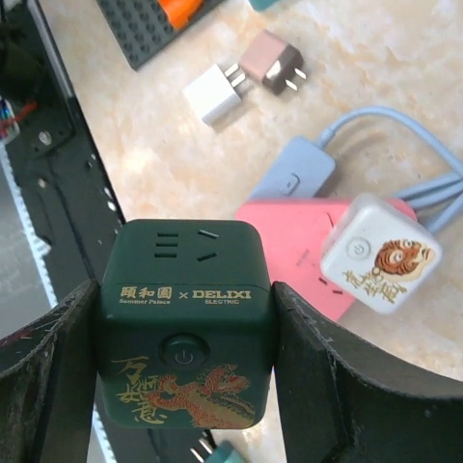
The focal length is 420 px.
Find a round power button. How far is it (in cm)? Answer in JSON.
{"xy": [184, 352], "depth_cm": 12.0}
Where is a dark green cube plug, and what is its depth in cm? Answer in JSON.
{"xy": [184, 322], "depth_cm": 11.7}
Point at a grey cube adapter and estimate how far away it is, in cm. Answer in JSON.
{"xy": [301, 171], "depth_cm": 35.0}
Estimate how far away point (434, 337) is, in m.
0.347
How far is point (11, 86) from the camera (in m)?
0.467
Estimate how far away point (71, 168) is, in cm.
49.0
